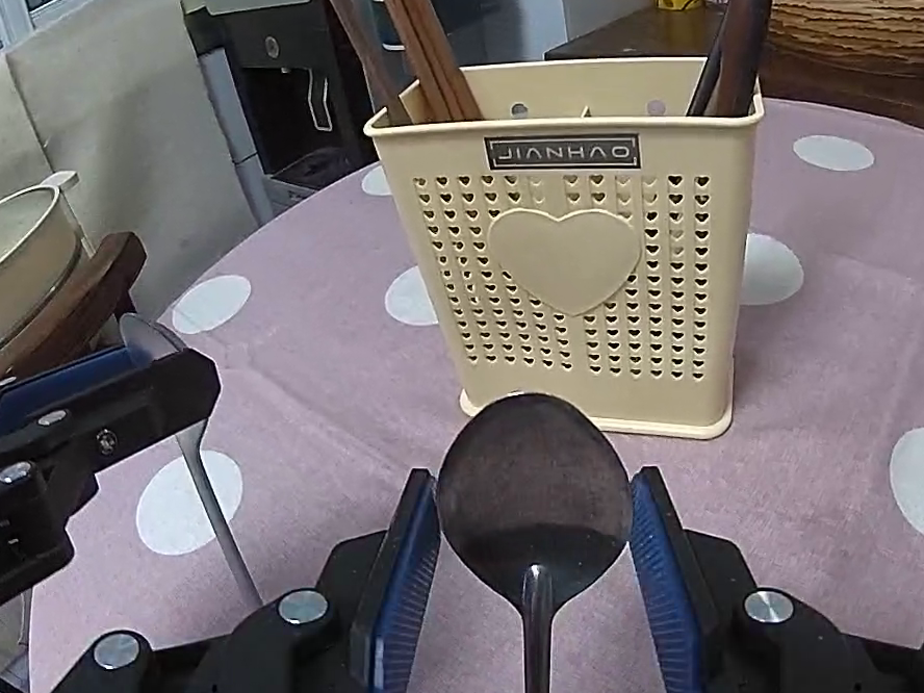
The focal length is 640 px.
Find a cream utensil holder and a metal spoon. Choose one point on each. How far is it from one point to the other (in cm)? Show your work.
Cream utensil holder: at (575, 232), depth ≈ 22.8 cm
Metal spoon: at (535, 495), depth ≈ 11.8 cm
Offset in the image plane ≈ 6.7 cm
Depth offset = 22.8 - 11.8 = 11.0 cm
Straight-line distance = √(offset in the image plane² + depth offset²) = √(6.7² + 11.0²) = 12.9 cm
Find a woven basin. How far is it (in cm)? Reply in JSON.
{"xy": [858, 2], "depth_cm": 55.4}
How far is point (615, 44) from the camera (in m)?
0.801
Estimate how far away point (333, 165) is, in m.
1.007
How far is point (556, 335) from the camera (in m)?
0.268
